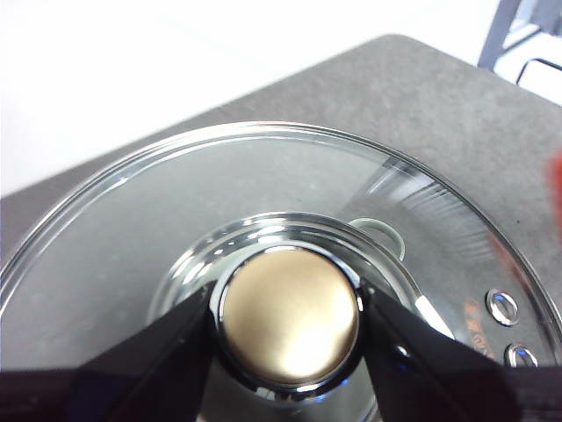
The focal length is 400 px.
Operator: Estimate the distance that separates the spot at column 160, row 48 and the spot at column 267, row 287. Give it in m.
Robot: 0.635 m
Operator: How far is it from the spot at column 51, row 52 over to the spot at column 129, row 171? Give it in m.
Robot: 0.463 m
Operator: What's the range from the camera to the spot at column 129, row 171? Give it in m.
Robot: 0.192 m
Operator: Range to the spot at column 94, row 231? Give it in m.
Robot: 0.186 m
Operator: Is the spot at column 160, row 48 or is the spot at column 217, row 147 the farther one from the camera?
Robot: the spot at column 160, row 48
